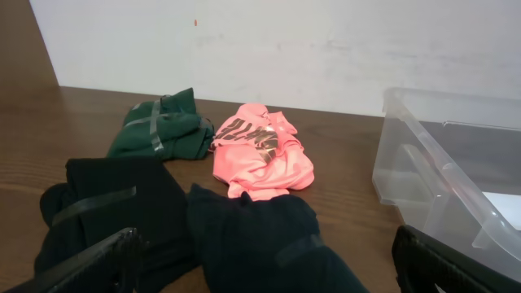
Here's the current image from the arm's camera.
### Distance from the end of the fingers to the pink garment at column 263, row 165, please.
25 centimetres

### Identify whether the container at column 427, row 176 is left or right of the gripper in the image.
right

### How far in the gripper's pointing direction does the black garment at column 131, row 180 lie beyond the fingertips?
18 centimetres

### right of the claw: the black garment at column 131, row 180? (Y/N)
N

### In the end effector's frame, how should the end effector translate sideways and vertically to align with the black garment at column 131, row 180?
15 centimetres left, 10 centimetres down

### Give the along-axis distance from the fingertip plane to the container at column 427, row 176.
14 centimetres

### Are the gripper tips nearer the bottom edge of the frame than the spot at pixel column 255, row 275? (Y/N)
N

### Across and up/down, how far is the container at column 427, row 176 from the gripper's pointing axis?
15 centimetres right, 6 centimetres down

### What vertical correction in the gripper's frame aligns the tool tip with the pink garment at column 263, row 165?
10 centimetres down

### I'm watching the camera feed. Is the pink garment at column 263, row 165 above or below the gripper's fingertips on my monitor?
above

